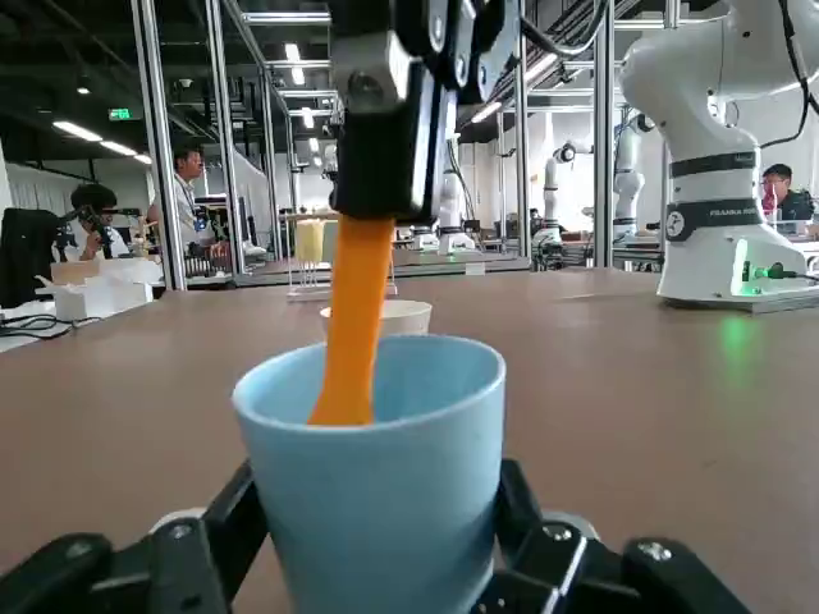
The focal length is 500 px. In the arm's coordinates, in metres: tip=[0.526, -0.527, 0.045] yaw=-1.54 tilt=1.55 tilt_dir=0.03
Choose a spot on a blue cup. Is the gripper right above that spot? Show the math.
Blue cup: pixel (371, 491)
Spot straight below the gripper: below the image
Gap right in the image ≈ 0.002 m
Gap up in the image ≈ -0.049 m, after correcting for the viewing angle (in raw pixels, the point is above the landing spot)
Image right, in the arm's axes = (cos(yaw), sin(yaw)) = (cos(-1.54), sin(-1.54)) = (0.031, -1.000)
Image up, in the arm's axes = (-sin(yaw), cos(yaw)) = (1.000, 0.031)
Move = gap right × image right + gap up × image up = 0.002 × (0.031, -1.000) + (-0.049) × (1.000, 0.031) = (-0.049, -0.004) m
Target = tip + move = (0.526, -0.527) + (-0.049, -0.004) = (0.477, -0.531) m
Distance to move = √((-0.049)² + (-0.004)²) = 0.049 m
Lined up (within 0.02 m)? 0.049 ≥ 0.02, so no
